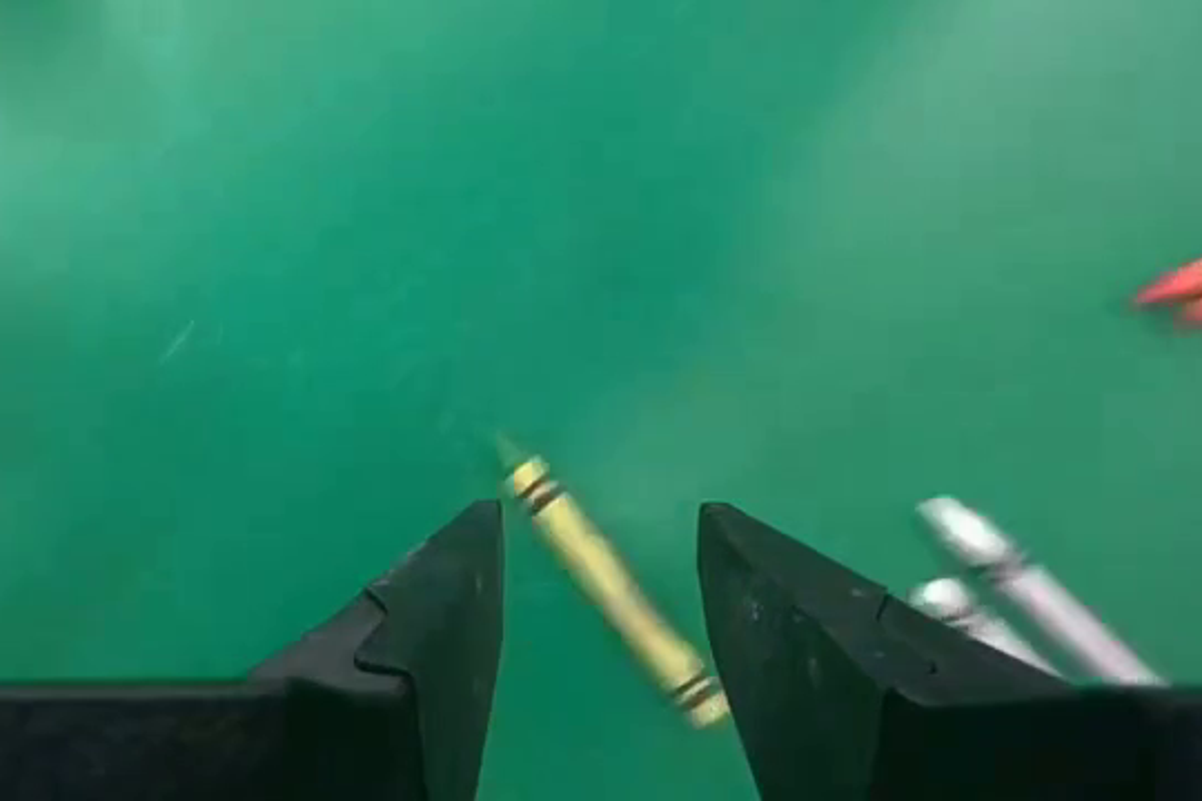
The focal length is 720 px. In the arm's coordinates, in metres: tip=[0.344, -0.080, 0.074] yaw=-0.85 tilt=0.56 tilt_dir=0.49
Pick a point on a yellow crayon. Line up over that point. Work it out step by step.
Yellow crayon: at (579, 544)
Going straight down, the gripper lands at: (537, 539)
Offset right in the image ≈ 0.011 m
Offset up in the image ≈ -0.001 m
Image right, in the arm's axes = (cos(yaw), sin(yaw)) = (cos(-0.85), sin(-0.85)) = (0.660, -0.751)
Image up, in the arm's axes = (-sin(yaw), cos(yaw)) = (0.751, 0.660)
Move = offset right × image right + offset up × image up = 0.011 × (0.660, -0.751) + (-0.001) × (0.751, 0.660) = (0.007, -0.009) m
Target = tip + move = (0.344, -0.080) + (0.007, -0.009) = (0.351, -0.089) m
Distance to move = √(0.007² + (-0.009)²) = 0.011 m
Lined up already (within 0.02 m)? 0.011 < 0.02, so yes
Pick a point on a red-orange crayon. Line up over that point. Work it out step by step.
Red-orange crayon: at (1171, 288)
Going straight down, the gripper lands at: (537, 539)
Offset right in the image ≈ 0.189 m
Offset up in the image ≈ 0.074 m
Image right, in the arm's axes = (cos(yaw), sin(yaw)) = (cos(-0.85), sin(-0.85)) = (0.660, -0.751)
Image up, in the arm's axes = (-sin(yaw), cos(yaw)) = (0.751, 0.660)
Move = offset right × image right + offset up × image up = 0.189 × (0.660, -0.751) + 0.074 × (0.751, 0.660) = (0.180, -0.093) m
Target = tip + move = (0.344, -0.080) + (0.180, -0.093) = (0.524, -0.173) m
Distance to move = √(0.180² + (-0.093)²) = 0.203 m
Lined up already (within 0.02 m)? 0.203 ≥ 0.02, so no
